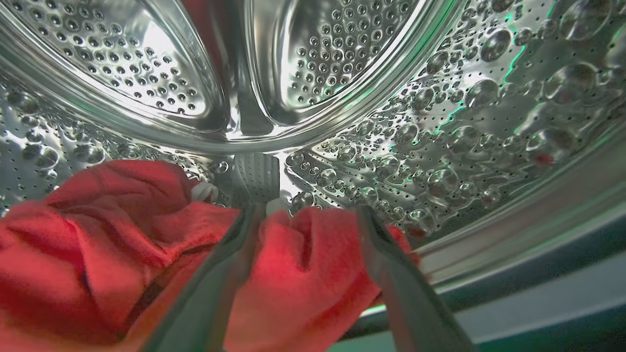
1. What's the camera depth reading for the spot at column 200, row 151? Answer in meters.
0.302 metres.
